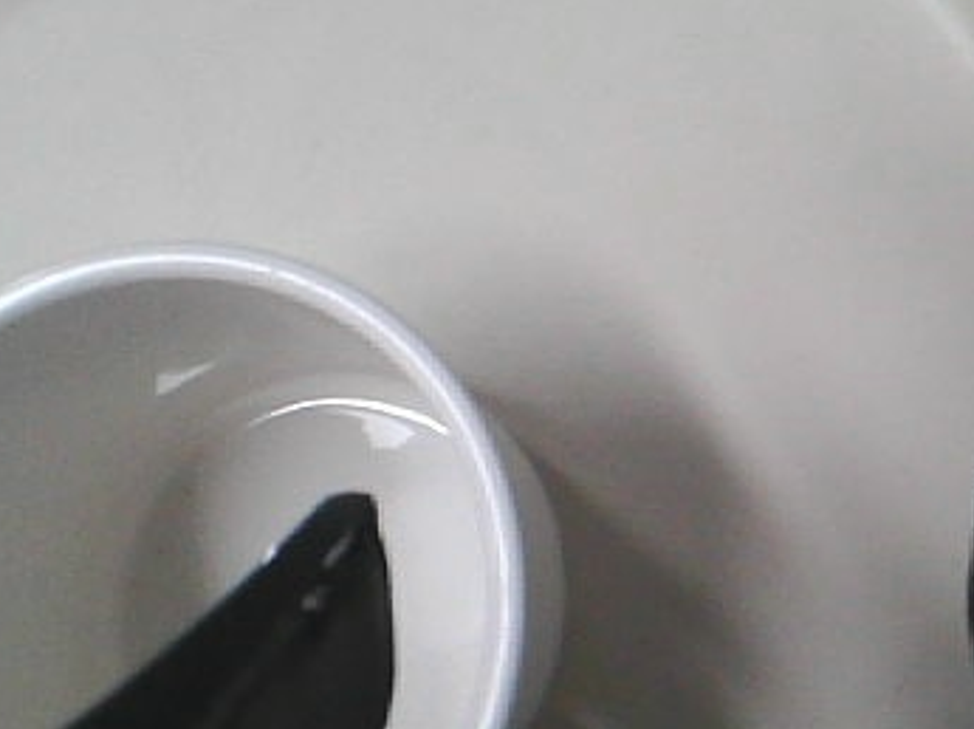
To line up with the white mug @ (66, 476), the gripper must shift left.
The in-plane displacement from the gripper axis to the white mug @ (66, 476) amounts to 9 cm left and 4 cm down.
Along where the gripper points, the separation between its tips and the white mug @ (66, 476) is 8 cm.
